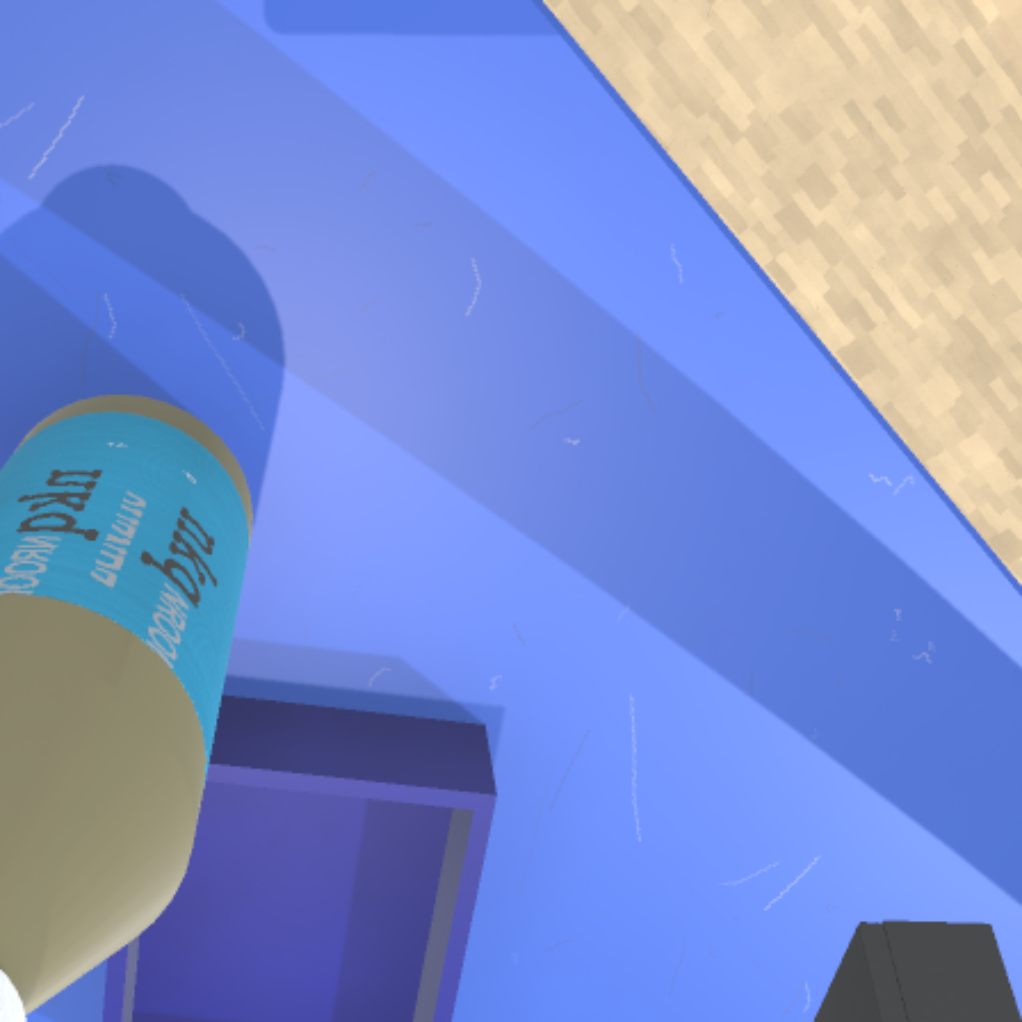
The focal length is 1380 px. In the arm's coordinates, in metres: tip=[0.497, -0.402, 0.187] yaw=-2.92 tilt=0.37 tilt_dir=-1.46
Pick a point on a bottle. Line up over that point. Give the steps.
Bottle: at (46, 706)
Spot straight below the gripper: (373, 340)
Error right in the image ≈ -0.052 m
Error up in the image ≈ -0.022 m
Image right, in the arm's axes = (cos(yaw), sin(yaw)) = (cos(-2.92), sin(-2.92)) = (-0.976, -0.220)
Image up, in the arm's axes = (-sin(yaw), cos(yaw)) = (0.220, -0.976)
Move = error right × image right + error up × image up = -0.052 × (-0.976, -0.220) + (-0.022) × (0.220, -0.976) = (0.046, 0.033) m
Target = tip + move = (0.497, -0.402) + (0.046, 0.033) = (0.543, -0.369) m
Length of the move = √(0.046² + 0.033²) = 0.057 m
Lined up before moving (within 0.02 m)? 0.057 ≥ 0.02, so no
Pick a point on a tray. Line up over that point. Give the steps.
Tray: at (313, 899)
Spot straight below the gripper: (373, 340)
Error right in the image ≈ -0.014 m
Error up in the image ≈ -0.168 m
Image right, in the arm's axes = (cos(yaw), sin(yaw)) = (cos(-2.92), sin(-2.92)) = (-0.976, -0.220)
Image up, in the arm's axes = (-sin(yaw), cos(yaw)) = (0.220, -0.976)
Move = error right × image right + error up × image up = -0.014 × (-0.976, -0.220) + (-0.168) × (0.220, -0.976) = (-0.023, 0.167) m
Target = tip + move = (0.497, -0.402) + (-0.023, 0.167) = (0.474, -0.235) m
Length of the move = √((-0.023)² + 0.167²) = 0.169 m
Lined up before moving (within 0.02 m)? 0.169 ≥ 0.02, so no
